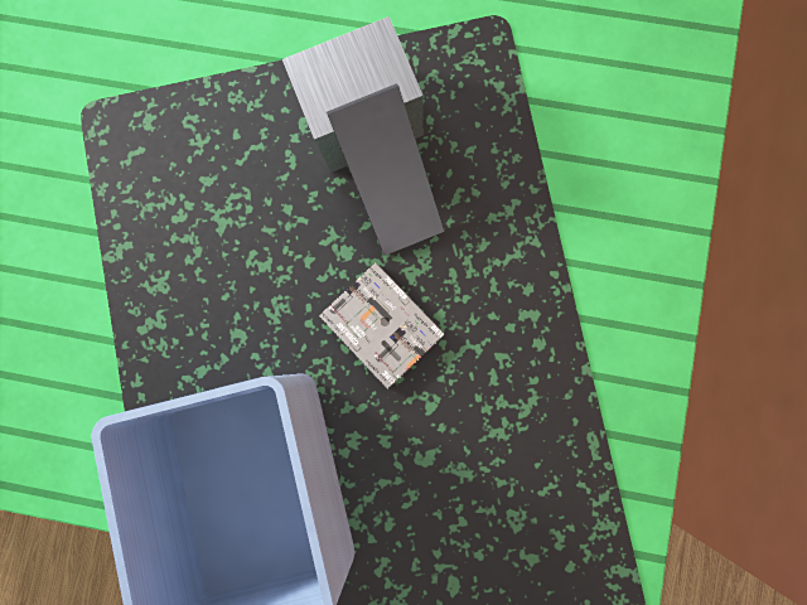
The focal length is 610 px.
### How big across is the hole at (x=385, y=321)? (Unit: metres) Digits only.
0.008

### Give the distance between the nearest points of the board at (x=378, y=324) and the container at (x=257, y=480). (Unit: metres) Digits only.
0.041

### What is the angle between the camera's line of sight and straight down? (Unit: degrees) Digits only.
6

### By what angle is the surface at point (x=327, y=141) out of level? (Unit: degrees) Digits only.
89

